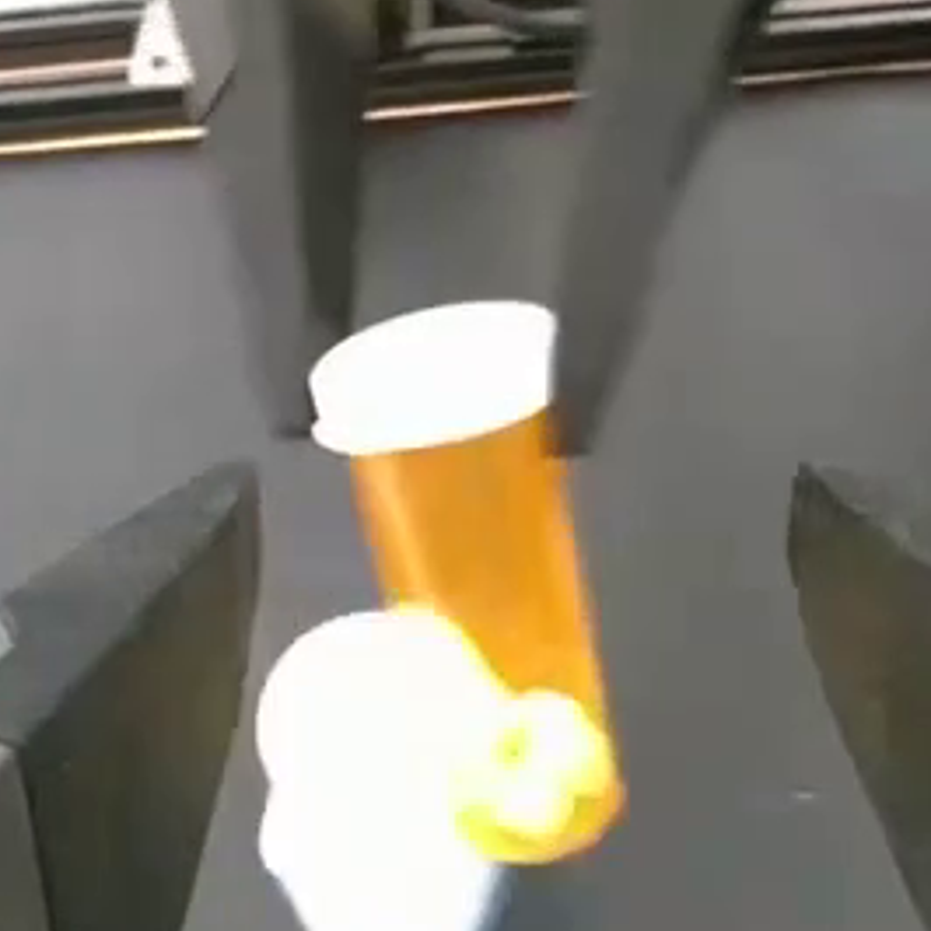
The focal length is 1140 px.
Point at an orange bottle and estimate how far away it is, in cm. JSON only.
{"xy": [470, 551], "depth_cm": 12.7}
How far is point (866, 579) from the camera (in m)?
0.090
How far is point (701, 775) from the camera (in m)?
0.266
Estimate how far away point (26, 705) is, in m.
0.064
